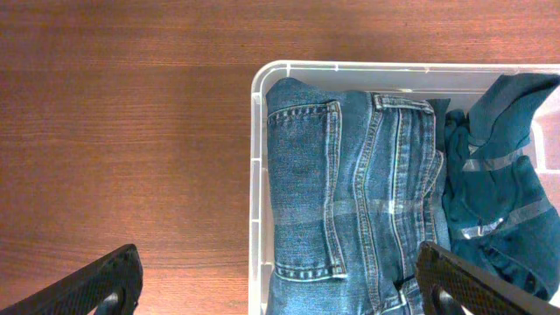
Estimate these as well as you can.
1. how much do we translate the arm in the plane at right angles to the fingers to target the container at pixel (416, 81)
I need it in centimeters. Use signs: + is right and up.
(+13.0, +1.9)
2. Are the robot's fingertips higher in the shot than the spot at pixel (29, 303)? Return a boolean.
true
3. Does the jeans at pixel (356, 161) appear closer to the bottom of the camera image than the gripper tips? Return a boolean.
false
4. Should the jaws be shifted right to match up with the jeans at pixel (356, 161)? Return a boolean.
true
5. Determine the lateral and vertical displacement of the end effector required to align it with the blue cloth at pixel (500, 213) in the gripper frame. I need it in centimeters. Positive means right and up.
(+21.5, -9.7)
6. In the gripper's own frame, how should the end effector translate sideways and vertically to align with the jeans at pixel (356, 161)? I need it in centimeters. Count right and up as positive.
(+7.0, -4.7)
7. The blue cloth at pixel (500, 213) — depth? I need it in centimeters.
27.5
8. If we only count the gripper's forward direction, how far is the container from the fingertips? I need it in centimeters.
20.5
